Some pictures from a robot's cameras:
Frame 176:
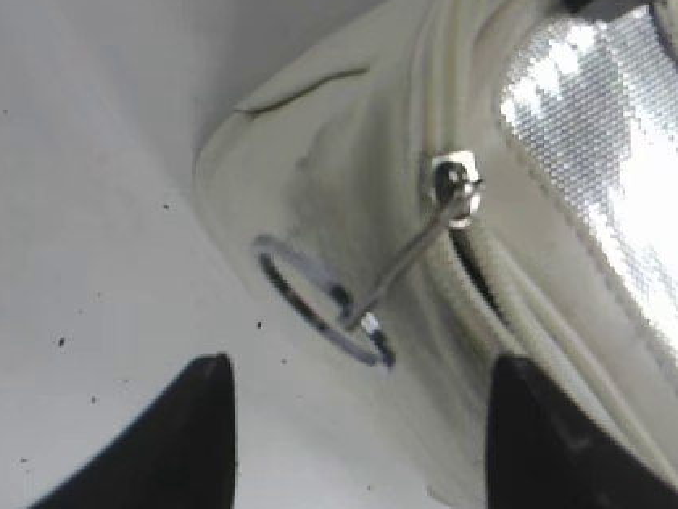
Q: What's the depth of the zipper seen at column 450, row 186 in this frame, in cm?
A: 12.1cm.
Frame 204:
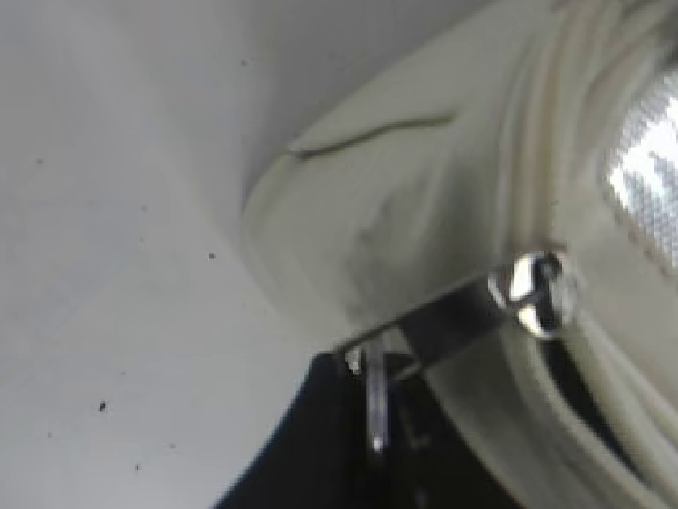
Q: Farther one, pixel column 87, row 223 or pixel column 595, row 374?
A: Pixel column 87, row 223.
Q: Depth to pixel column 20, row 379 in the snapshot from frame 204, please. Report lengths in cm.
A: 21.1cm.
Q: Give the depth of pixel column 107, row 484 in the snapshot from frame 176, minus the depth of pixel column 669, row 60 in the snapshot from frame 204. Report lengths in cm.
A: -2.4cm.
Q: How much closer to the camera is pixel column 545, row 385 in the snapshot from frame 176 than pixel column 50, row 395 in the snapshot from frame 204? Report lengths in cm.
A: 10.7cm.
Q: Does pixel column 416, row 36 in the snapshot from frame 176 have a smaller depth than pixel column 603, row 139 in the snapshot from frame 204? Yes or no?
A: No.
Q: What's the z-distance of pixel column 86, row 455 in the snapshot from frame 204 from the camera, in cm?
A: 21.6cm.
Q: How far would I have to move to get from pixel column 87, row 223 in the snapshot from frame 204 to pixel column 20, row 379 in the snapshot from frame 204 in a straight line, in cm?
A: 4.4cm.
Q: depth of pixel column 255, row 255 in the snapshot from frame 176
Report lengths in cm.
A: 23.9cm.
